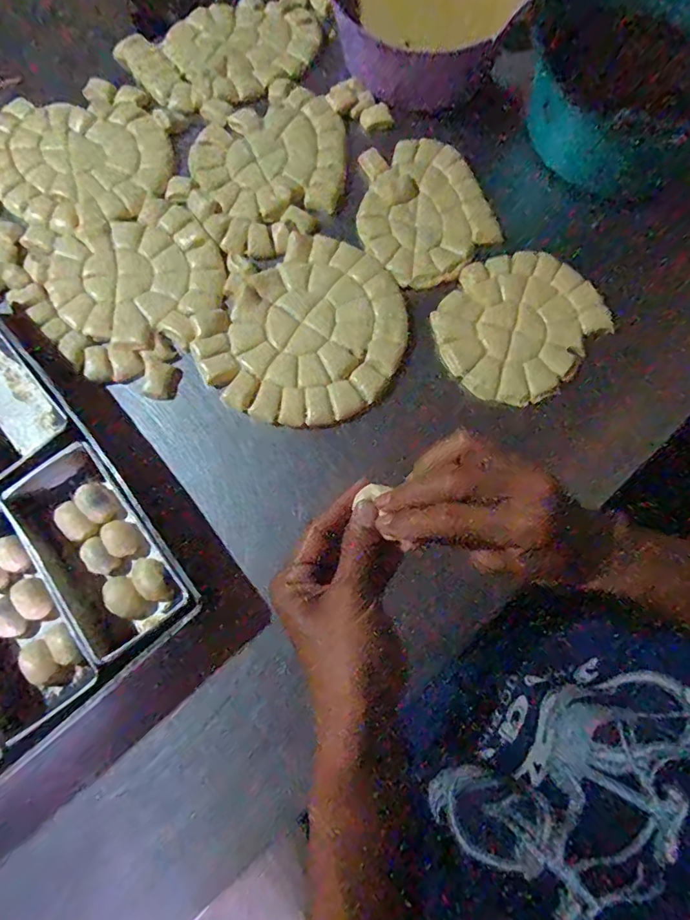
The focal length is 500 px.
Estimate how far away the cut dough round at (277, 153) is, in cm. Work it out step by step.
Edges: (188, 155), (347, 155)
Physical size ≈ 21.5 cm
Size in the image = 347 − 188 = 159 px
Depth = focal length × physical size ÷ size in the image = 500 × 21.5 ÷ 159 = 67.6 cm
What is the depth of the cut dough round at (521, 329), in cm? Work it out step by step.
Edges: (572, 267), (461, 386)
Physical size ≈ 19.7 cm
Size in the image = √((572 − 461)² + (386 − 267)²) = 163 px
Depth = focal length × physical size ÷ size in the image = 500 × 19.7 ÷ 163 = 60.4 cm
